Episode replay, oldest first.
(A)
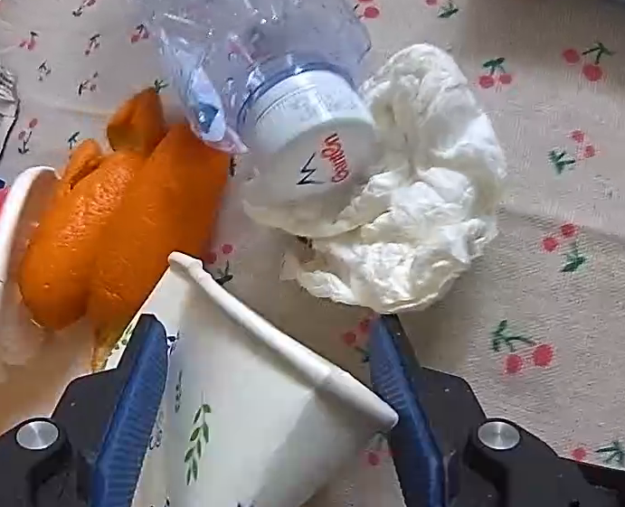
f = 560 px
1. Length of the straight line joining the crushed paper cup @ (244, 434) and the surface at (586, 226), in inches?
4.2
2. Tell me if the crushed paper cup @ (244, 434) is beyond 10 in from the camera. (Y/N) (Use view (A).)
N
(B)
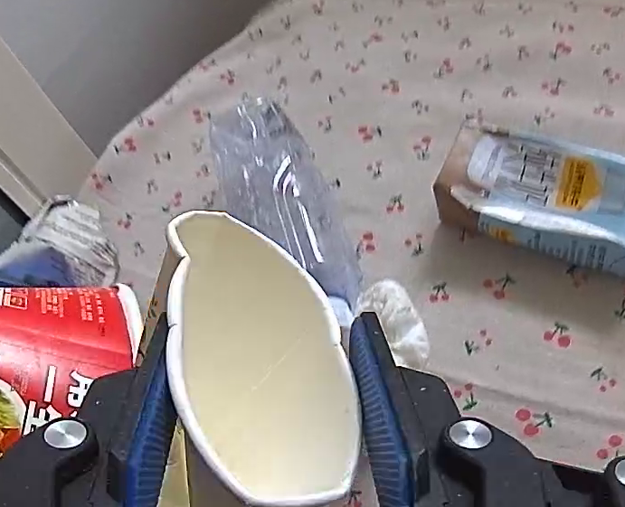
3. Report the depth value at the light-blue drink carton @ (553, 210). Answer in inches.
10.6
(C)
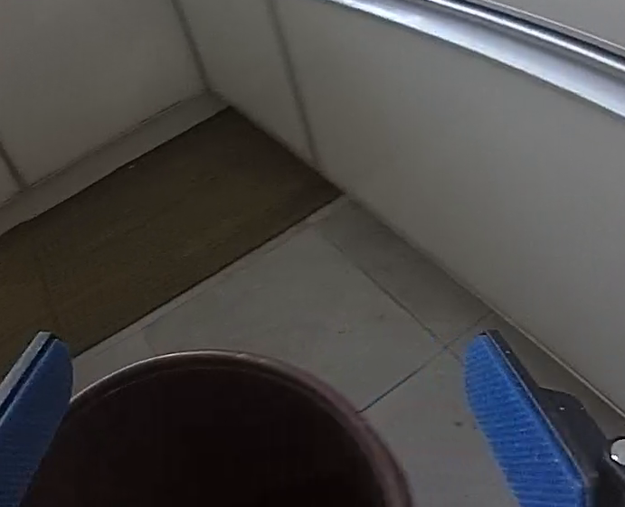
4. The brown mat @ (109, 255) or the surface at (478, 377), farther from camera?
brown mat @ (109, 255)
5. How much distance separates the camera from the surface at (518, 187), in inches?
16.0
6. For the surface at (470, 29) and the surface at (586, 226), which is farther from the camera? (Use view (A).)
surface at (470, 29)
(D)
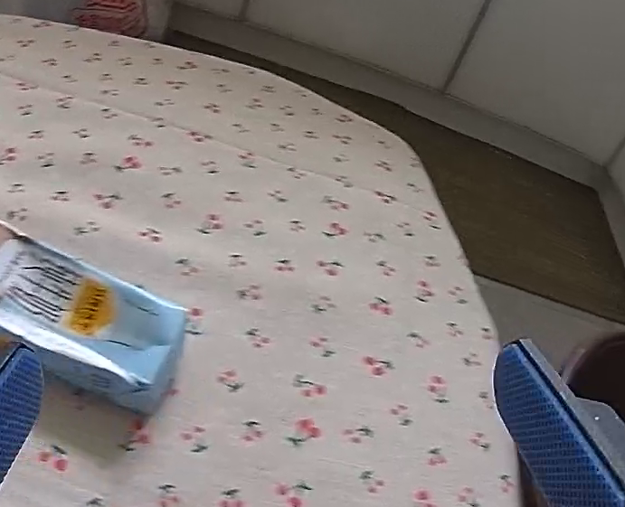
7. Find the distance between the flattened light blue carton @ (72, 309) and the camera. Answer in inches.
10.2
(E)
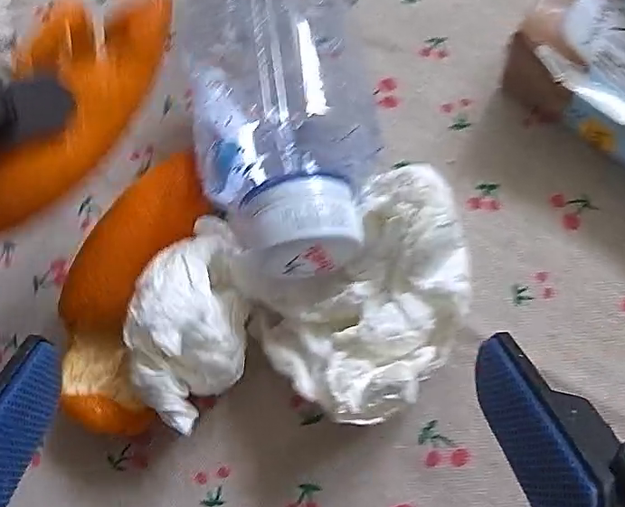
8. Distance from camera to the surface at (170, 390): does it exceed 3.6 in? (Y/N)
Y
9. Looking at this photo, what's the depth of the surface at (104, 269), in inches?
6.7
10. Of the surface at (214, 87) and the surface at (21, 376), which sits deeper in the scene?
surface at (214, 87)
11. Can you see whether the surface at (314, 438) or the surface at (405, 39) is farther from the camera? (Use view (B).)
surface at (405, 39)
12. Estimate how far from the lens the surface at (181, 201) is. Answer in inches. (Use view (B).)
15.6
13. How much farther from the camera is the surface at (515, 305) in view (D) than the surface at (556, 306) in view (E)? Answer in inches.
25.2
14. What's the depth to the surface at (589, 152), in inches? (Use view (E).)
7.3
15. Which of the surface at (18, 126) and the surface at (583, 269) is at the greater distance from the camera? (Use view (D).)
surface at (583, 269)
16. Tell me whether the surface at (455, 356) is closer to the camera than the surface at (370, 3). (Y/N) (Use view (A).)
Y
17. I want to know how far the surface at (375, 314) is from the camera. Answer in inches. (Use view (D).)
14.1
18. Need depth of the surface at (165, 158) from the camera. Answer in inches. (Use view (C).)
40.8
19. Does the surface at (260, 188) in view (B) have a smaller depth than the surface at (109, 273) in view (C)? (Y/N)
Y
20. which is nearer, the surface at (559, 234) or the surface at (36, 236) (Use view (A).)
surface at (559, 234)
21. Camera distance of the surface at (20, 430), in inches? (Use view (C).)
3.1
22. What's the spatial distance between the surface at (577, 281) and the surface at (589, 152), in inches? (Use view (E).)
2.0
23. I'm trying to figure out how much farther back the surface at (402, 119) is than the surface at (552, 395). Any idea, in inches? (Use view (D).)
37.8
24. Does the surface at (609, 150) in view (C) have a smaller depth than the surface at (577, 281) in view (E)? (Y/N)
N
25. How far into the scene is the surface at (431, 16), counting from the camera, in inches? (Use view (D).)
36.0
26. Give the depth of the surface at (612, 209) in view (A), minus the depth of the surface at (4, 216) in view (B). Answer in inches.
-10.4
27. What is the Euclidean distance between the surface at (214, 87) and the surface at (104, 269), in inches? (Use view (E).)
2.7
